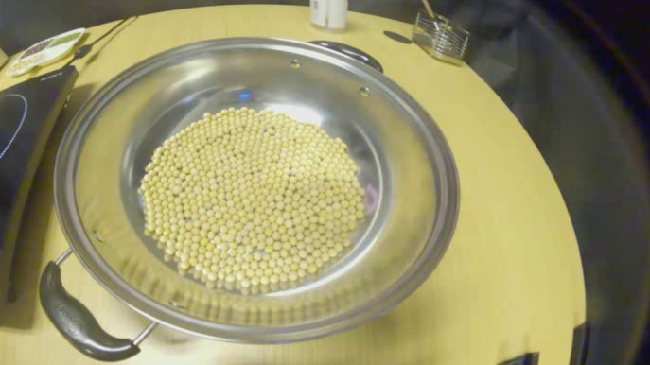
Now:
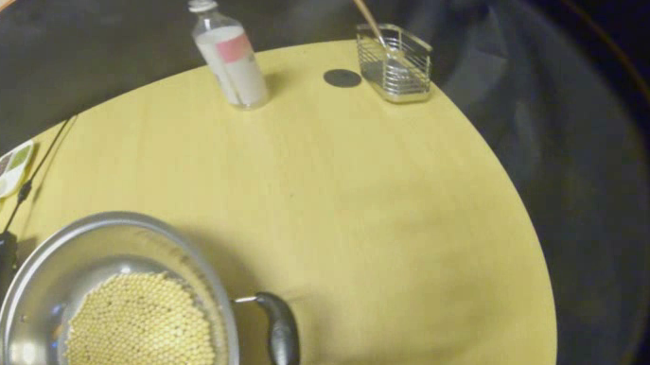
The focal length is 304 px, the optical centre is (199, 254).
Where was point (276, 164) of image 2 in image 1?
hidden
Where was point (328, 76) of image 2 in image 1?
[386, 33]
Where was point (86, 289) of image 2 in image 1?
[188, 116]
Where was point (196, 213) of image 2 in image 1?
hidden
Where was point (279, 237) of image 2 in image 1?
hidden
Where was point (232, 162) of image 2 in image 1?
hidden
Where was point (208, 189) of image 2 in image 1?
hidden
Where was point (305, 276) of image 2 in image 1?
hidden
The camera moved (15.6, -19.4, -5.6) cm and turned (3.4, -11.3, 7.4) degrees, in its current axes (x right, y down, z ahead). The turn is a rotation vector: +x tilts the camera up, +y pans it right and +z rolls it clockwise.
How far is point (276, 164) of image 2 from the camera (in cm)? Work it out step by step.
Match in image 1: hidden, so can't triangulate
Estimated depth ≈ 32.3 cm
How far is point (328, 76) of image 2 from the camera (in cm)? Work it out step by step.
Match in image 1: (386, 33)
Lens distortion: too large to triangulate
Estimated depth ≈ 34.5 cm
